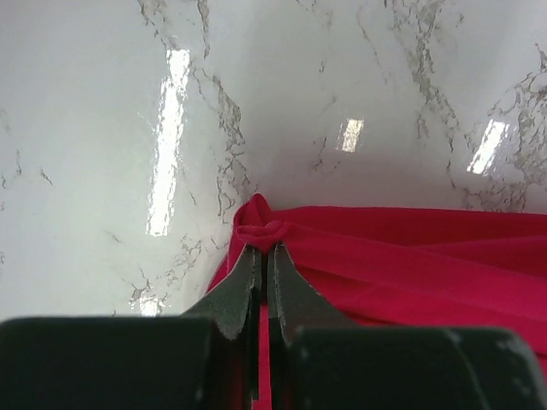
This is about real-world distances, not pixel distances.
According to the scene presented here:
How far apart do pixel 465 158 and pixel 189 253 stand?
159mm

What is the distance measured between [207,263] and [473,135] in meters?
0.159

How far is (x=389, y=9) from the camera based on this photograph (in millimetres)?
167

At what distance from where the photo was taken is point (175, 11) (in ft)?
0.527

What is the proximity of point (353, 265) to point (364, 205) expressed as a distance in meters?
0.059

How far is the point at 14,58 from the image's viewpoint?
0.537 ft

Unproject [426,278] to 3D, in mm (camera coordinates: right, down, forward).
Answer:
(66, 32, 164)

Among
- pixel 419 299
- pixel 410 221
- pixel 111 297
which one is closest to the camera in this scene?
pixel 419 299

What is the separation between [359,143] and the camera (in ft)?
0.635

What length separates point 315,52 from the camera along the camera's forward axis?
0.173 m

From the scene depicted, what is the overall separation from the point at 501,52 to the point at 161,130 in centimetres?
16.6

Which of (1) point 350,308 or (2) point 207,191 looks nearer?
(1) point 350,308

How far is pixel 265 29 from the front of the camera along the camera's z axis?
0.547ft

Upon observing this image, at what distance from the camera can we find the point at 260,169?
0.196 metres

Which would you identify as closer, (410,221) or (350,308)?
(350,308)

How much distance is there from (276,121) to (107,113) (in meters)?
0.080

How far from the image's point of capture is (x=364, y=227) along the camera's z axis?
0.197 meters

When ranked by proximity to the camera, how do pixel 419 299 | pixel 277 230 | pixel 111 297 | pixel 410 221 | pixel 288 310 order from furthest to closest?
pixel 111 297 → pixel 410 221 → pixel 419 299 → pixel 277 230 → pixel 288 310

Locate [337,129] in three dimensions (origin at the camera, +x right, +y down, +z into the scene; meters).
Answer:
(0.032, -0.037, 0.190)

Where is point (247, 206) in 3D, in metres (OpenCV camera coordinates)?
(-0.013, 0.001, 0.194)

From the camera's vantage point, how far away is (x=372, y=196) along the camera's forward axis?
20.8 centimetres

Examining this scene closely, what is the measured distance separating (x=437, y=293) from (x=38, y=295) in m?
0.217

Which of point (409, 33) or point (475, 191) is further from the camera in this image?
point (475, 191)
